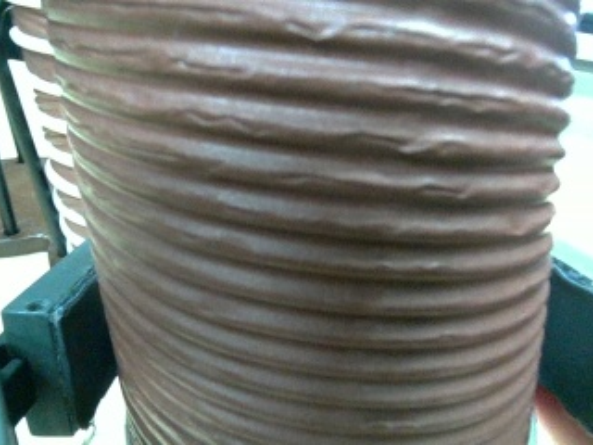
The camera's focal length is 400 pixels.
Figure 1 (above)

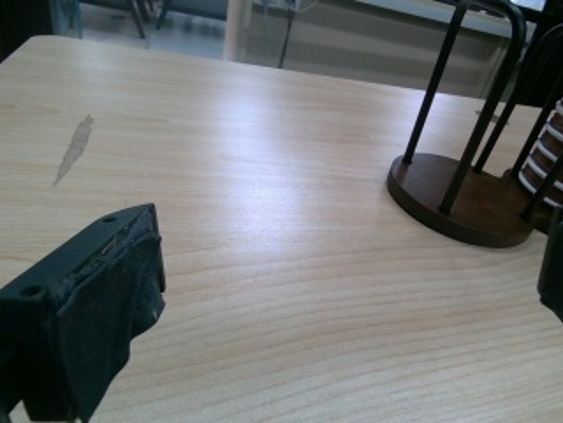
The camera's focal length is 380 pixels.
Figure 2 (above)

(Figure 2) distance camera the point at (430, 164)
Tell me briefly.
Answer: About 295 mm from the camera.
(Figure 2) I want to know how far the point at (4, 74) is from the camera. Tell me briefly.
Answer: Depth: 316 mm.
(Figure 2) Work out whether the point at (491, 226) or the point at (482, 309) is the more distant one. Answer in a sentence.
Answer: I think the point at (491, 226).
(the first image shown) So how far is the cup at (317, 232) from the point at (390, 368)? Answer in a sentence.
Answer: That's roughly 20 mm.
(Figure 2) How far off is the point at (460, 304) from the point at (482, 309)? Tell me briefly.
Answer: 12 mm
